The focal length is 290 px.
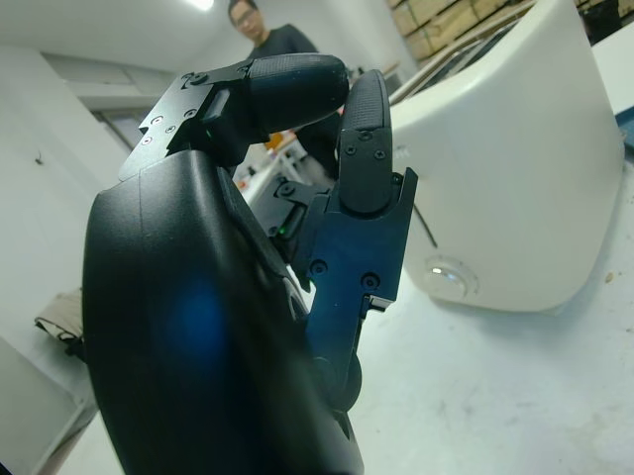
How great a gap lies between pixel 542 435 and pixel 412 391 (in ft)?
0.271

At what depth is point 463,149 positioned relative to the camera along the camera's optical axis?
0.163m

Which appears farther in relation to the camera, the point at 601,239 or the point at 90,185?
the point at 90,185

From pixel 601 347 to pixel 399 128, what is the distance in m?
0.176

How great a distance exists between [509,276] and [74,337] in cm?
178.8

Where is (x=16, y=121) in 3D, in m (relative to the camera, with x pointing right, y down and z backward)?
(-1.738, -0.644, -1.698)

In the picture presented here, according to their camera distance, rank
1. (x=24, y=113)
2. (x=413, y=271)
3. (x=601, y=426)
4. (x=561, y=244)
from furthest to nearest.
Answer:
1. (x=24, y=113)
2. (x=413, y=271)
3. (x=561, y=244)
4. (x=601, y=426)

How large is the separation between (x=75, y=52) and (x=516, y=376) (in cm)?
332.1

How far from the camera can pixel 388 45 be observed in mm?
2742

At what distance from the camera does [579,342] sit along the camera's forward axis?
0.585 ft

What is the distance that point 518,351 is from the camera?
0.197 m

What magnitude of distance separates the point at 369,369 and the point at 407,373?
3.7cm

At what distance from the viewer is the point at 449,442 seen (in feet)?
0.596

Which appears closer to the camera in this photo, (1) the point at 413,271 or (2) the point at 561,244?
(2) the point at 561,244

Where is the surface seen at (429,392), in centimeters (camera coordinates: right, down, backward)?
(8.7, 11.8, -21.3)

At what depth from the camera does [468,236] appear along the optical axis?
189 millimetres

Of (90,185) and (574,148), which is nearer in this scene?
(574,148)

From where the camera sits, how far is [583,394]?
157 mm

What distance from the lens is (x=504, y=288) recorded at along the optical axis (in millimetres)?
195

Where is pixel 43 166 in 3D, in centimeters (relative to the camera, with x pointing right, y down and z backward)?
(-157.4, -37.3, -171.6)

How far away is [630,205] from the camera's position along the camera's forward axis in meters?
0.224

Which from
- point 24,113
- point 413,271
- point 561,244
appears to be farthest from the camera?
point 24,113

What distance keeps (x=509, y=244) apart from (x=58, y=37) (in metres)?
3.119
